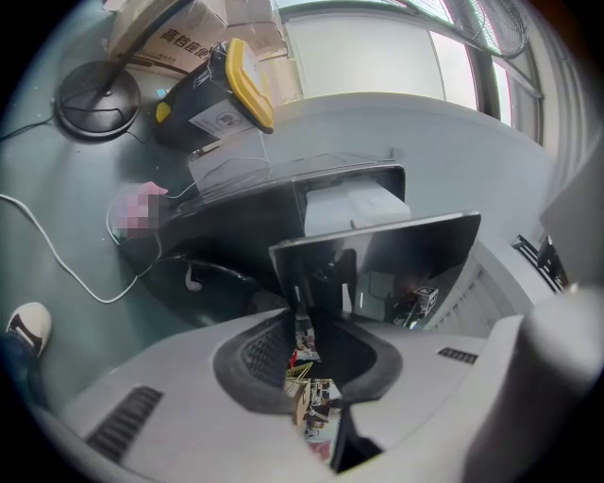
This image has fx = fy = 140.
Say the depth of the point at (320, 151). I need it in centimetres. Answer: 74.8 centimetres
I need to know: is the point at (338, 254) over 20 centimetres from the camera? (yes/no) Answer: No
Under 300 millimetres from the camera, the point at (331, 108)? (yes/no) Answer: No
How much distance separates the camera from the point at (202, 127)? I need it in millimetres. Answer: 492 millimetres
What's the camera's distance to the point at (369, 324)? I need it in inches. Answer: 2.8 inches
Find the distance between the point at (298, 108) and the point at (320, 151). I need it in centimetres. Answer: 27.5 centimetres
